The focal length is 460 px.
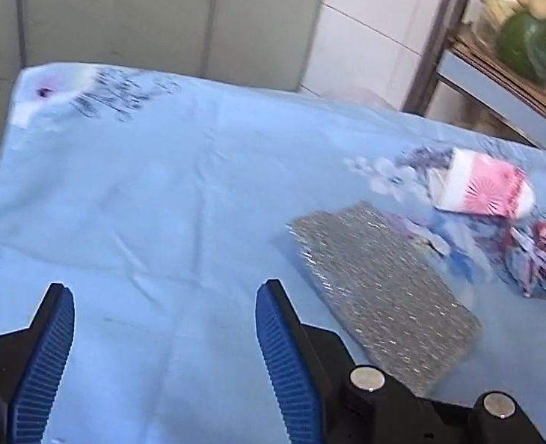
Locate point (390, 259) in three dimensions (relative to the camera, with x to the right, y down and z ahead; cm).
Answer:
(7.5, 2.4, 28.5)

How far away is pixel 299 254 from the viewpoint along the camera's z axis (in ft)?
0.869

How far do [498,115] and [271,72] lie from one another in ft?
2.337

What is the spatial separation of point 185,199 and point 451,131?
26.8 cm

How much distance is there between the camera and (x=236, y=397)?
0.686 feet

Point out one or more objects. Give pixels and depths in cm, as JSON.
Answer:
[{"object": "blue-clothed table", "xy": [157, 209], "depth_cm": 27.7}]

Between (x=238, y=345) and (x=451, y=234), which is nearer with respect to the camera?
(x=238, y=345)

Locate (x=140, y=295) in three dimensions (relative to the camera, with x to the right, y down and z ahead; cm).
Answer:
(-6.8, 3.9, 23.3)

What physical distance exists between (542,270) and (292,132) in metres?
0.223

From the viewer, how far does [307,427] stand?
0.271 feet

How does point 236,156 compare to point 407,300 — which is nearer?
point 407,300

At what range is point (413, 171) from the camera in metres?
0.372

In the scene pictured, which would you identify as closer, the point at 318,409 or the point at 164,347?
the point at 318,409

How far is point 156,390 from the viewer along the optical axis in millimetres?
199

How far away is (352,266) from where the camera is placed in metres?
0.270

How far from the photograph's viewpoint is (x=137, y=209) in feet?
0.894

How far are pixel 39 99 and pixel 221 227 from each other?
7.47 inches

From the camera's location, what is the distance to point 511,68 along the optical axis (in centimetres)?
51.0
